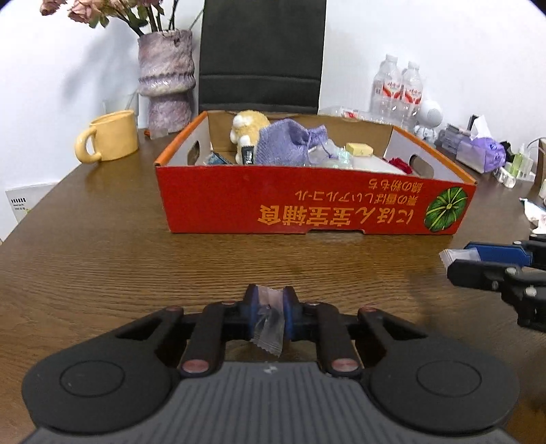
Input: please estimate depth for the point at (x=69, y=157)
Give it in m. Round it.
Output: 0.61 m
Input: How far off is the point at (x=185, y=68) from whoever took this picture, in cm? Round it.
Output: 44 cm
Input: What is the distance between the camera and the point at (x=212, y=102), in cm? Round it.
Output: 47 cm
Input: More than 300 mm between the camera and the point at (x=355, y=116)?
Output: yep
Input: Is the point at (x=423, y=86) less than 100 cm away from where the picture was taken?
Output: yep
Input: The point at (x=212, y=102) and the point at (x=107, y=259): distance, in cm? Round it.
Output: 40 cm
